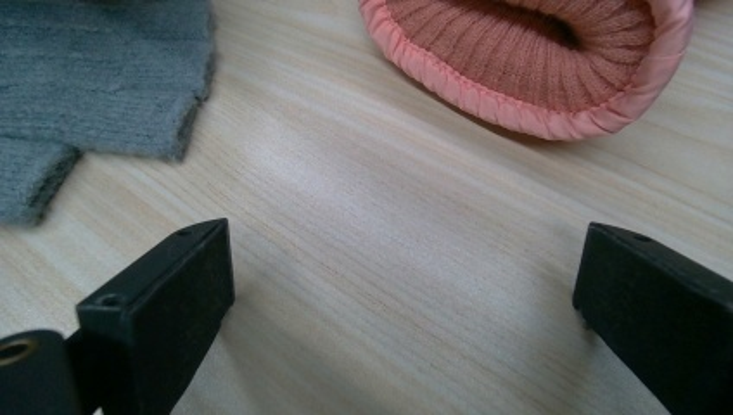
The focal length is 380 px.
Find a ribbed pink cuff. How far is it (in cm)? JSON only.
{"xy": [526, 52], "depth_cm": 10.7}
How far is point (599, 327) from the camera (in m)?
0.08
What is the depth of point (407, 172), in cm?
11.8
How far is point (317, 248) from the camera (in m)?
0.11
